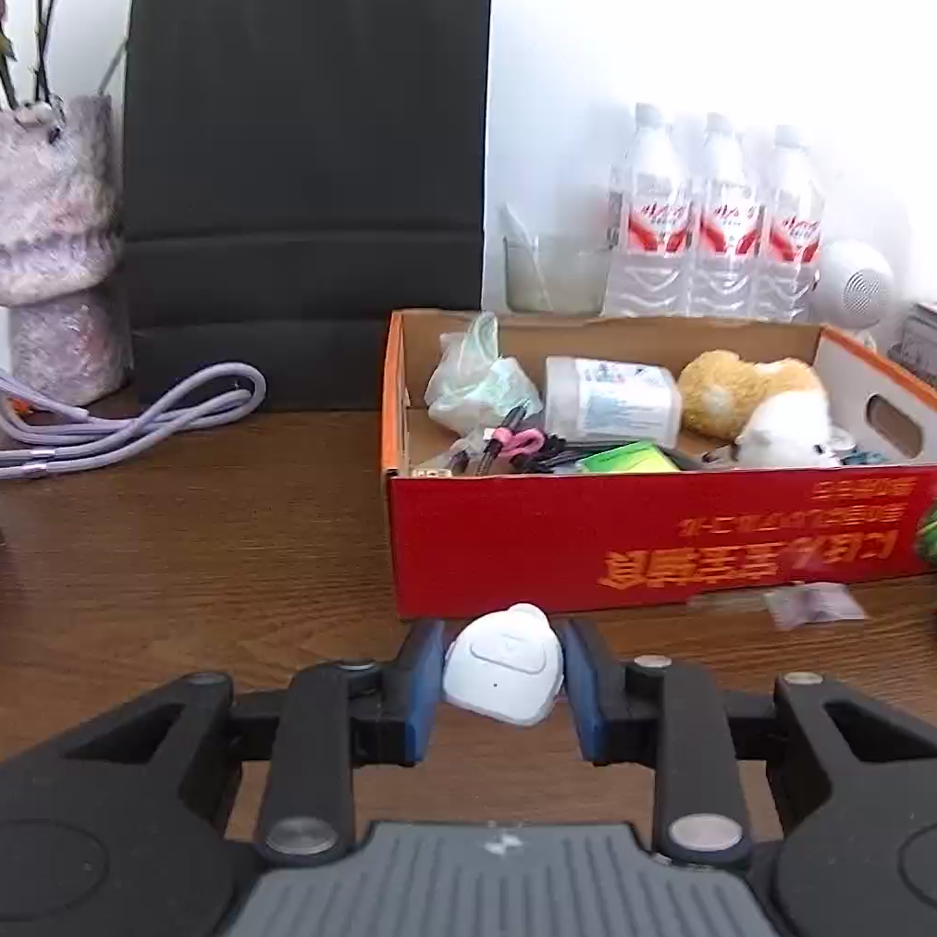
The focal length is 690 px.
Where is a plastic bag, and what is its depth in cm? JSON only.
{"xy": [474, 388], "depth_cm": 40.9}
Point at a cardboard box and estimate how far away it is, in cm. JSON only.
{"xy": [562, 543], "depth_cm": 27.4}
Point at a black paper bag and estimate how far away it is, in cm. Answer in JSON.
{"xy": [301, 117], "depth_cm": 39.2}
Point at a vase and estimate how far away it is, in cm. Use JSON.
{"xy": [43, 196], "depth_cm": 37.9}
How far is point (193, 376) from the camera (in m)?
0.41
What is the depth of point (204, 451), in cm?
41.4
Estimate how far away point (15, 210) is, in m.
0.37
